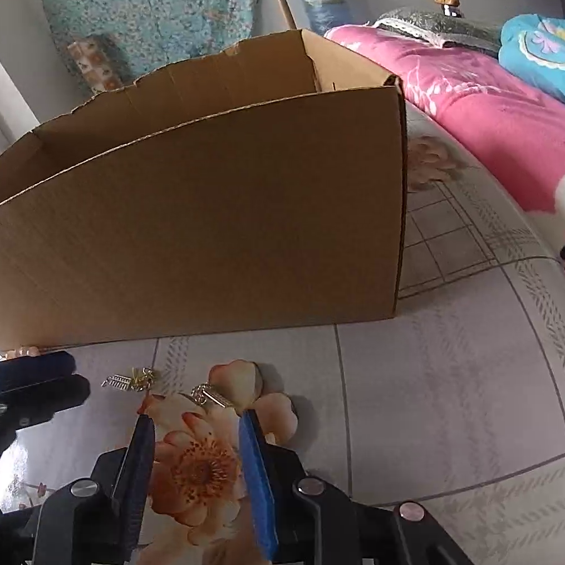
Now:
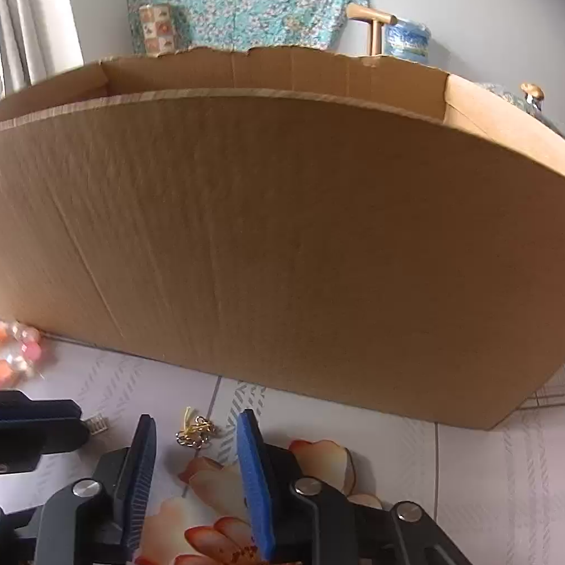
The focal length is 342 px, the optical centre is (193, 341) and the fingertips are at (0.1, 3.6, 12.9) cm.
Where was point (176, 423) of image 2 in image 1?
[131, 378]
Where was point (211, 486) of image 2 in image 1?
[158, 412]
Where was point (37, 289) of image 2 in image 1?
[26, 317]
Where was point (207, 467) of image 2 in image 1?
[154, 401]
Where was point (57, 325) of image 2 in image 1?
[47, 339]
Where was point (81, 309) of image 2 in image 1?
[53, 322]
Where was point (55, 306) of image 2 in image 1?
[41, 325]
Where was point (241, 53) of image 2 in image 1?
[134, 86]
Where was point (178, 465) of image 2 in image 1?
[136, 406]
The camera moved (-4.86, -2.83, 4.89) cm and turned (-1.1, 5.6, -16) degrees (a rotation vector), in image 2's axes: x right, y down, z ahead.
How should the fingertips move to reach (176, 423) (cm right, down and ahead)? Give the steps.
Same point in image 1: (131, 378)
Lens distortion: small
With the camera's turn undone = (131, 378) rotated by (1.1, -5.6, 16) degrees = (89, 349)
Parallax in x = 89 - 176 = -87 px
Pixels from centre = 89 - 193 = -104 px
Depth = (focal length × move right - pixels from centre × move ahead) / parallax = (342 × (-4.86) - (-104) × 4.89) / (-87) = (-1662.12 - (-508.56)) / (-87) = -1153.56 / (-87) = 13.3 cm
Right of the camera = (x - centre x) × depth / focal length = (176 - 193) × 13.3 / 342 = -0.7 cm
Down from the camera = (y - centre y) × depth / focal length = (423 - 341) × 13.3 / 342 = 3.2 cm
From the fingertips = (right, down, depth) - fingertips = (-0.7, 3.2, 13.3) - (0.1, 3.6, 12.9) = (-0.8, -0.4, 0.4) cm
Is that point where the fingertips would close? yes
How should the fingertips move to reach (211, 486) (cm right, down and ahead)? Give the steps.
Same point in image 1: (158, 412)
Lens distortion: small
With the camera's turn undone = (158, 412) rotated by (1.1, -5.6, 16) degrees = (107, 389)
Parallax in x = 107 - 211 = -104 px
Pixels from centre = 107 - 193 = -86 px
Depth = (focal length × move right - pixels from centre × move ahead) / parallax = (342 × (-4.86) - (-86) × 4.89) / (-104) = (-1662.12 - (-420.54)) / (-104) = -1241.58 / (-104) = 11.9 cm
Right of the camera ≈ 0.7 cm
Down from the camera ≈ 5.4 cm
From the fingertips = (right, down, depth) - fingertips = (0.7, 5.4, 11.9) - (0.1, 3.6, 12.9) = (0.6, 1.8, -1.0) cm
Is that point where the fingertips would close? maybe
